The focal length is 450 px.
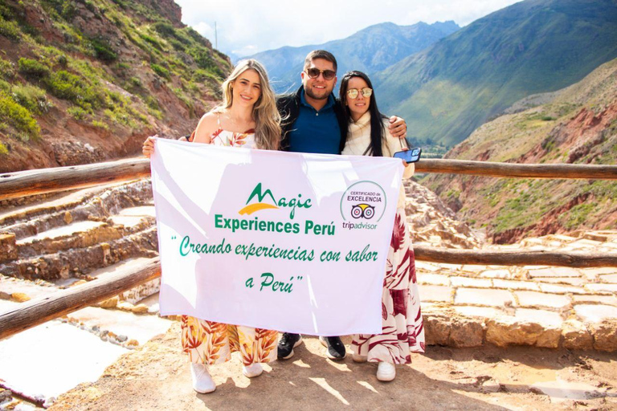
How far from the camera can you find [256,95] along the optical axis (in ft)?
9.73

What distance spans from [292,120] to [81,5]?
26567 millimetres

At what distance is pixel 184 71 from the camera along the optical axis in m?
30.8

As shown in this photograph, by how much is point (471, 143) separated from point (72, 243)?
63.6 m

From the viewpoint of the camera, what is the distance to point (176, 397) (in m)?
2.80

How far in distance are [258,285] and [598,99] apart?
4621cm

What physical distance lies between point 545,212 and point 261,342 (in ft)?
111

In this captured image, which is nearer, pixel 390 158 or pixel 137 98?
pixel 390 158

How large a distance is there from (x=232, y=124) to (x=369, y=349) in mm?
1824

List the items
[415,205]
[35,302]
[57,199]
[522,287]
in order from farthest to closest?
[415,205] → [57,199] → [522,287] → [35,302]

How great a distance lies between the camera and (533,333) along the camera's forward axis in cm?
351

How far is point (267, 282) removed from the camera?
279 cm

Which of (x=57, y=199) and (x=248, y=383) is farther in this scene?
(x=57, y=199)

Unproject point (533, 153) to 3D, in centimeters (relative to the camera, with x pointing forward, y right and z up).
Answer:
(4344, 2181, 503)

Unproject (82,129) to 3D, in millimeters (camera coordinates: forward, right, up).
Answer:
(16219, -8201, 2753)

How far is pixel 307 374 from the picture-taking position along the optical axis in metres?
3.13

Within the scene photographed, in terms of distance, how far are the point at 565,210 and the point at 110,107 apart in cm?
2805

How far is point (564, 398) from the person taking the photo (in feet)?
9.58

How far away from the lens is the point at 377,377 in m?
3.06

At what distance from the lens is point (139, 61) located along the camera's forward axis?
82.7ft

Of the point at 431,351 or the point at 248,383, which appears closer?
the point at 248,383

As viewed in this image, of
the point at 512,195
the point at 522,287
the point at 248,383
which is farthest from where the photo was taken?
the point at 512,195

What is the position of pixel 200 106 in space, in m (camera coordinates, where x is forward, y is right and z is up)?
(27.61, -6.67, 6.12)
